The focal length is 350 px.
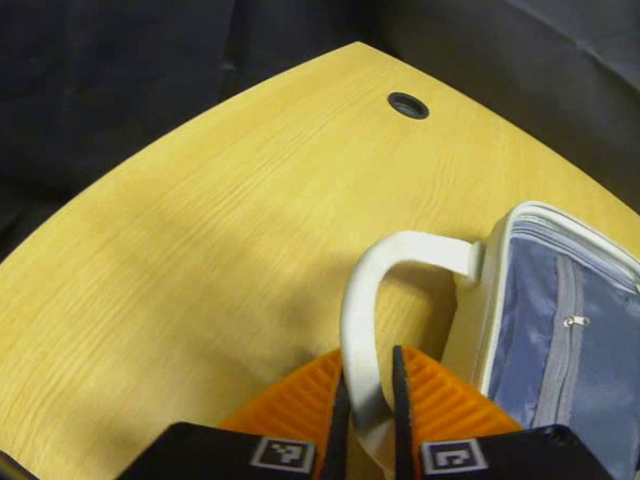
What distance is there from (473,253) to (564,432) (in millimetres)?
139

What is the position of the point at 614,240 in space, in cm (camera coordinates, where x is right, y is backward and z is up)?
(38.7, -32.6, -1.2)

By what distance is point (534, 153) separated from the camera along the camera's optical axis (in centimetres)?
37.9

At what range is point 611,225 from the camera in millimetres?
343

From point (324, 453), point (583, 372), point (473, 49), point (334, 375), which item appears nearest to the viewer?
point (324, 453)

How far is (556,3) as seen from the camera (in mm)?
241

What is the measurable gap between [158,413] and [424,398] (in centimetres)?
12.6

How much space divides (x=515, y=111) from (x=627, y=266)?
1.037 ft

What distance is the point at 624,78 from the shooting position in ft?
0.857

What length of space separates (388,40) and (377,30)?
0.077ft

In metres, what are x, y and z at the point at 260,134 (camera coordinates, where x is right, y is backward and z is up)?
(-0.050, -0.255, 0.093)

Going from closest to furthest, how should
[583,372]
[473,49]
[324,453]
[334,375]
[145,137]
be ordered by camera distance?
[324,453] → [334,375] → [583,372] → [473,49] → [145,137]

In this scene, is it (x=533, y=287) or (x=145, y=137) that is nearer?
(x=533, y=287)

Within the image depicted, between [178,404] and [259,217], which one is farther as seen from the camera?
[259,217]

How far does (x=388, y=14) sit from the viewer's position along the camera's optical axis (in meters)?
0.367

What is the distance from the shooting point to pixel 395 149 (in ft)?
0.954

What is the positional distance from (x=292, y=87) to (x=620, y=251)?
13.64 inches

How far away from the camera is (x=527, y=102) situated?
1.225ft

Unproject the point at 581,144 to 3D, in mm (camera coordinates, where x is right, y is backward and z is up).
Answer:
(384, -373, 155)

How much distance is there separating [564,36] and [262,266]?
0.462 metres

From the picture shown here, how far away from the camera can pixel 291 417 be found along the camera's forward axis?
9.3cm

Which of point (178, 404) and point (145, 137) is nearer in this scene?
point (178, 404)

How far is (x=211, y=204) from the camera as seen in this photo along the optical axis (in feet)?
0.675
